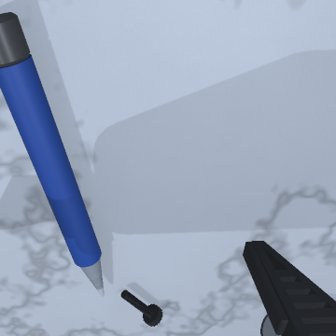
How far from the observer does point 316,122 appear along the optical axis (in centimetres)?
13.3

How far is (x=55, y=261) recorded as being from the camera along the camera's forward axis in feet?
0.495

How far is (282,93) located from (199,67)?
0.098 ft

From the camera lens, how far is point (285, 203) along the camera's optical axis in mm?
152

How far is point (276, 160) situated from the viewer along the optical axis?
139mm

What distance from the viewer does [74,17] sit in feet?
0.330

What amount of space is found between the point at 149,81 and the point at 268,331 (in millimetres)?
136

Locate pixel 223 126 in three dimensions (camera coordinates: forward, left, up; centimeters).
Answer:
(12.8, -1.9, 1.4)

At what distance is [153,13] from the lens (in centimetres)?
10.4

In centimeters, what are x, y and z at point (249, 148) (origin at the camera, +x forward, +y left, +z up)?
(13.5, -2.9, 0.7)

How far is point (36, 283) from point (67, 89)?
93mm

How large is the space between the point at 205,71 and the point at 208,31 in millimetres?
12

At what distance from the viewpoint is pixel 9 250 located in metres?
0.144

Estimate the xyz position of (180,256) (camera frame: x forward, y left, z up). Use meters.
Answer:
(0.160, -0.005, -0.039)

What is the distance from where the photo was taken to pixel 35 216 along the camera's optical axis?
0.448 ft

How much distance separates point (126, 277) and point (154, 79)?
0.302ft

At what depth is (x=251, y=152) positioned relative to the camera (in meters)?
0.136
